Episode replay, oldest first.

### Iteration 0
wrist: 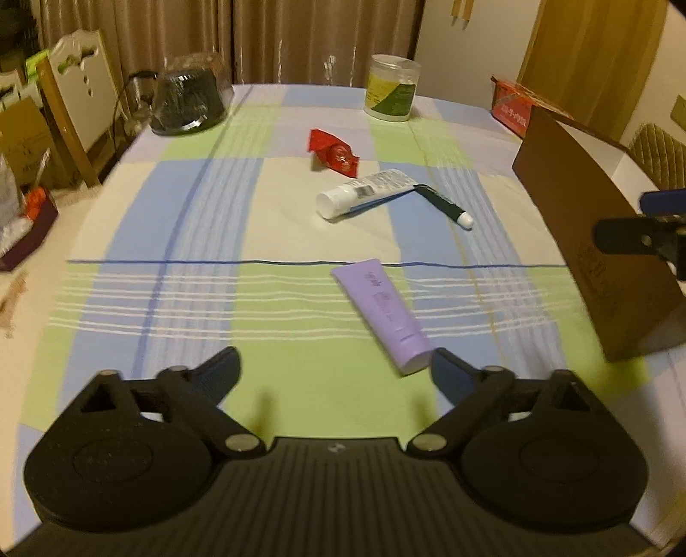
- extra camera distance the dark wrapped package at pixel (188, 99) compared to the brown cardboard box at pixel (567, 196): 6.1 centimeters
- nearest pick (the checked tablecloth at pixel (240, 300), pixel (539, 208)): the checked tablecloth at pixel (240, 300)

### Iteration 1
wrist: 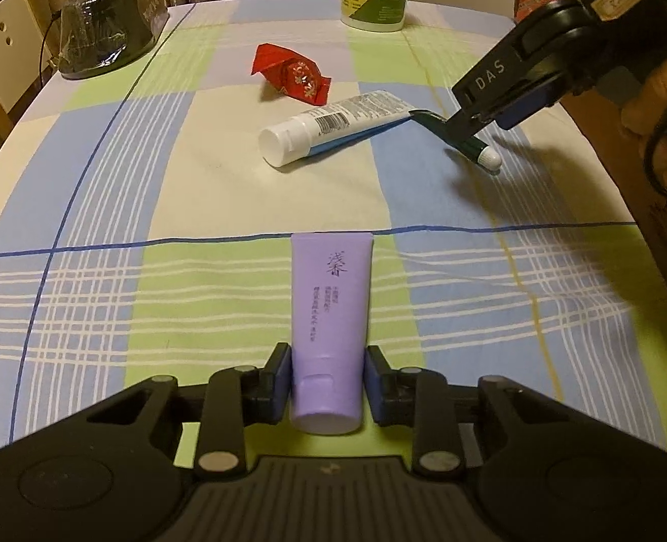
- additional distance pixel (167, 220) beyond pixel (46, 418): 7.2 centimeters

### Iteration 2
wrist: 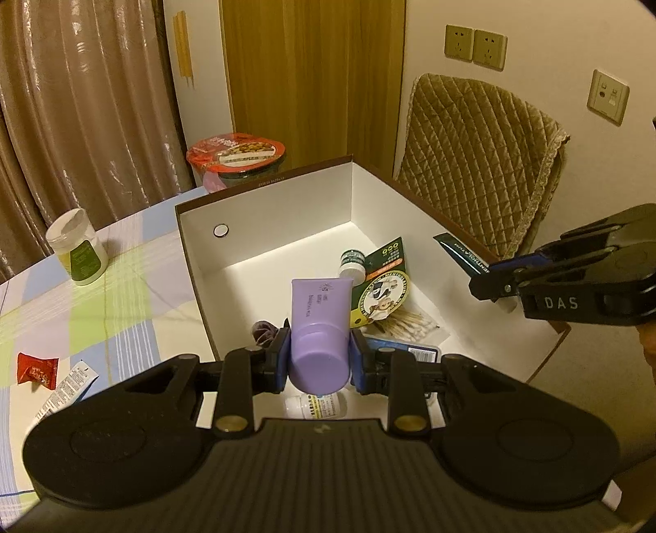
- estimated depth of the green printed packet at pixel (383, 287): 33.1 centimeters
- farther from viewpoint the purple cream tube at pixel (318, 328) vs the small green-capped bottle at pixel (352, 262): the small green-capped bottle
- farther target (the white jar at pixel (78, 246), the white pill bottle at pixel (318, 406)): the white jar
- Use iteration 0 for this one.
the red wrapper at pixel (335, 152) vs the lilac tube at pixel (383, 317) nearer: the lilac tube
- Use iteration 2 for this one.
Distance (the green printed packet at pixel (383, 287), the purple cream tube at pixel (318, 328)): 21.2 centimeters

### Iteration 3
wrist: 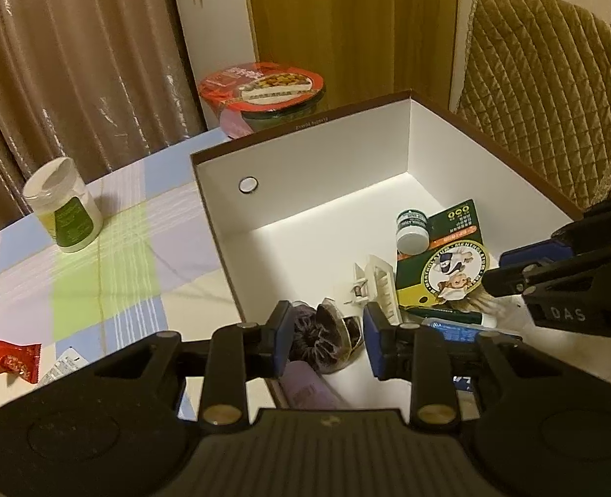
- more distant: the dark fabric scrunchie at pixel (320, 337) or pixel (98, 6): pixel (98, 6)
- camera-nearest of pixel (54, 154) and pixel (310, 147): pixel (310, 147)
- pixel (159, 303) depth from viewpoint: 35.4 centimeters
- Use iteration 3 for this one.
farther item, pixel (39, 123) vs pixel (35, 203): pixel (39, 123)
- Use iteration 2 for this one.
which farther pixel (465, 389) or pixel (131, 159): pixel (131, 159)
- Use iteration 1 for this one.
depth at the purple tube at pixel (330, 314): 14.6 centimeters
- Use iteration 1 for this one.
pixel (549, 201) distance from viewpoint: 24.0 centimeters
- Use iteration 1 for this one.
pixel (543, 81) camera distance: 15.4 centimeters
